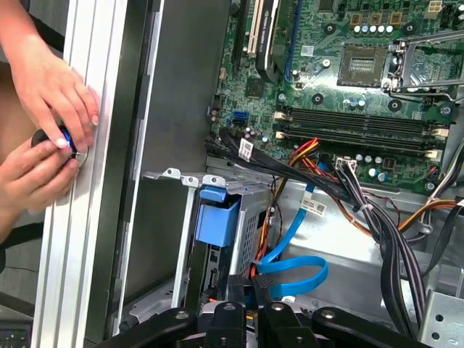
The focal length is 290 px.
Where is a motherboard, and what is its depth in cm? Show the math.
Pixel: (358, 75)
Opposite edges: (223, 56), (458, 101)
Span in pixels = √((458 - 223)² + (101 - 56)²) = 239 px
Physical span ≈ 24.6 cm
Depth = focal length × physical span / span in pixels = 290 × 24.6 / 239 = 29.8 cm
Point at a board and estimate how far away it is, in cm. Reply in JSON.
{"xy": [321, 52], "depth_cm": 30.6}
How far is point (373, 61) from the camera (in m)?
0.29
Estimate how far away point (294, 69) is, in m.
0.31
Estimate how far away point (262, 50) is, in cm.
25.9
